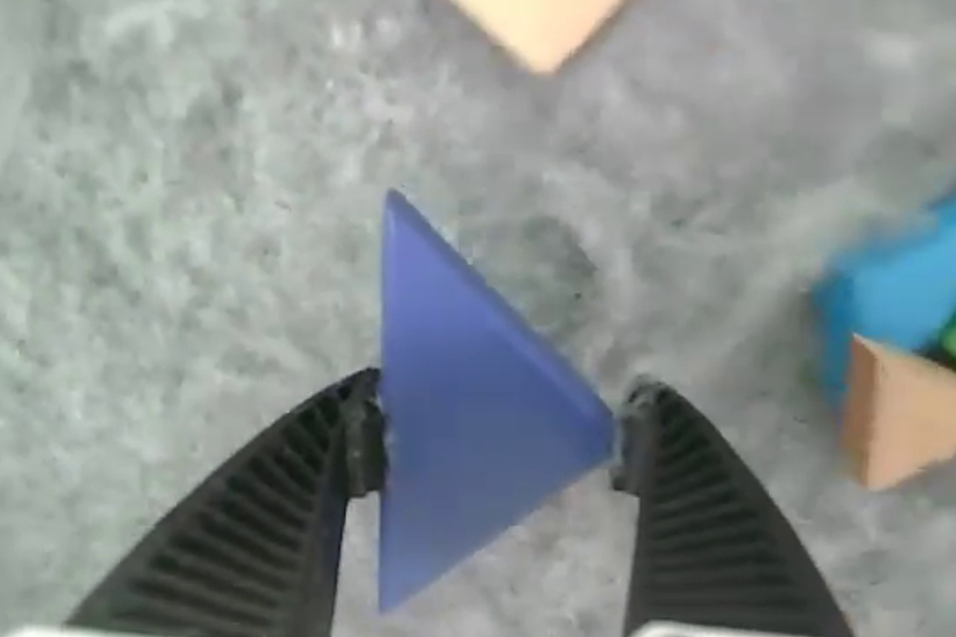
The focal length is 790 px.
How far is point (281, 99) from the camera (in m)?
0.124
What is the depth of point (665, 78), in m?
0.123
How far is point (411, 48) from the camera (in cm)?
12.1
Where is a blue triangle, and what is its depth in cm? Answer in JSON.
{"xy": [468, 397], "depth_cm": 12.5}
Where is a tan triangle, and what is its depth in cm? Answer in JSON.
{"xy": [909, 410], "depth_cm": 13.2}
